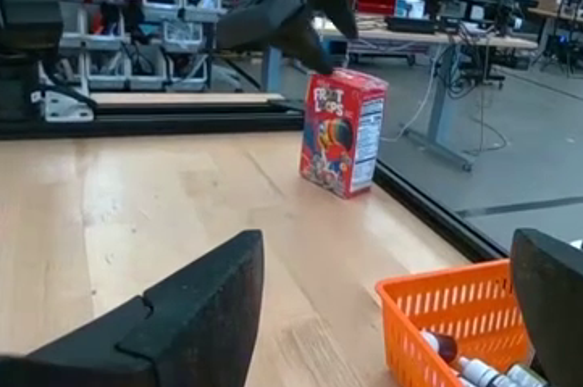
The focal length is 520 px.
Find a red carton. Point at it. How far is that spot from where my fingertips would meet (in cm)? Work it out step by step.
Where the fingertips would meet: pixel (385, 250), depth ≈ 10.9 cm
Red carton: pixel (349, 92), depth ≈ 50.8 cm
Ahead = object depth - fingertip depth = 50.8 - 10.9 = 39.9 cm
Right of the fingertips ≈ 0.4 cm
Down from the fingertips ≈ -8.5 cm
Distance = sqrt(ahead^2 + right^2 + down^2) = sqrt(39.9^2 + 0.4^2 + (-8.5)^2) = 40.8 cm
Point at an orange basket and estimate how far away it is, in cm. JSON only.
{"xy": [456, 302], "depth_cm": 33.4}
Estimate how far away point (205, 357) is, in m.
0.07
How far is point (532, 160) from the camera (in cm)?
338.1
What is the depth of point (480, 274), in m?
0.34
